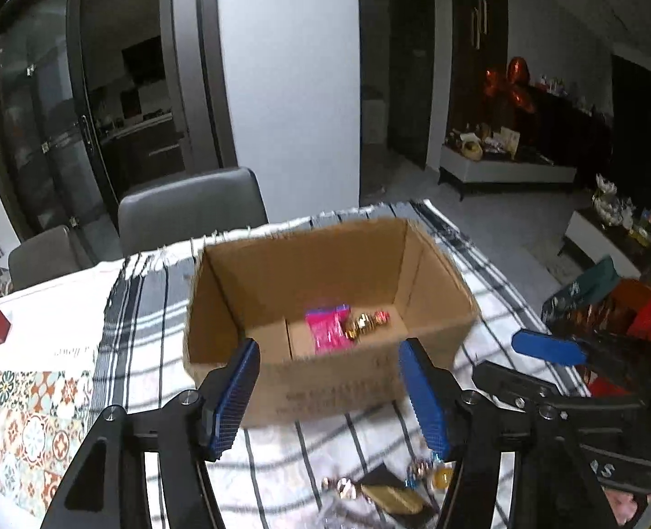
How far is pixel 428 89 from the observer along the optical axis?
216.9 cm

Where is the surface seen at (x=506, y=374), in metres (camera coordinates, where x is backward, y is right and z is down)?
(-0.118, 0.097, 0.058)

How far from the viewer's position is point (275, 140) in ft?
3.891

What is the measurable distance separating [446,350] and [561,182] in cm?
353.3

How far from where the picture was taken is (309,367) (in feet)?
0.605

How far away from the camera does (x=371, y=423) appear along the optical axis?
0.892ft

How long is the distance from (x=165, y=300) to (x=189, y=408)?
42.6 cm

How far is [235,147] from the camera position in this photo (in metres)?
1.157

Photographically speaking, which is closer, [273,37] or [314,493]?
[314,493]

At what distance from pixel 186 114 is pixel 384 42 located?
8.753ft

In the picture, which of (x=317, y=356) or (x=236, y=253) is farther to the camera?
(x=236, y=253)

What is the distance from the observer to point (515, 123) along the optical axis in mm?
1960

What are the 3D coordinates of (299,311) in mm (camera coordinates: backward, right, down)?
(-365, -34, 62)

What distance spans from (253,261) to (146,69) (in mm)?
3650

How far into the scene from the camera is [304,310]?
14.36 inches

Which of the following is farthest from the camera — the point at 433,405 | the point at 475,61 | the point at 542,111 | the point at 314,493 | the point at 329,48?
the point at 542,111

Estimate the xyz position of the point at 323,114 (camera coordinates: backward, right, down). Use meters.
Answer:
(-1.156, -0.012, -0.690)

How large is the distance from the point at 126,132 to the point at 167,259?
302.8cm

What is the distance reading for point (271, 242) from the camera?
0.935 feet

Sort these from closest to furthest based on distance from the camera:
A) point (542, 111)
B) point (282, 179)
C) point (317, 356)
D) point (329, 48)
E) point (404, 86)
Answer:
point (317, 356)
point (329, 48)
point (282, 179)
point (542, 111)
point (404, 86)

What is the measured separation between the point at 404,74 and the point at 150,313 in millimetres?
3191

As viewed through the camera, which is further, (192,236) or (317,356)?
(192,236)

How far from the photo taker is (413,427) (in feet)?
0.863
